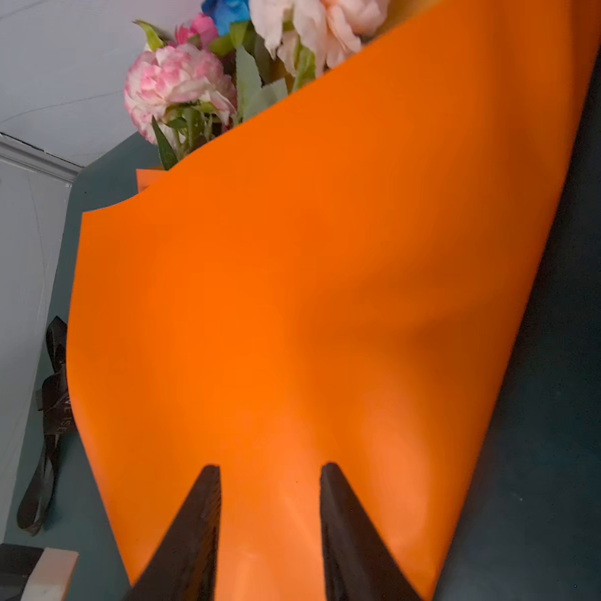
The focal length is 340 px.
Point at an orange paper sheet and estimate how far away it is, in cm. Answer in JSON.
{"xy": [300, 293], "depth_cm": 15.3}
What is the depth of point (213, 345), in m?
0.18
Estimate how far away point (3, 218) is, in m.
0.59
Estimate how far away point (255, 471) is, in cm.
16.2
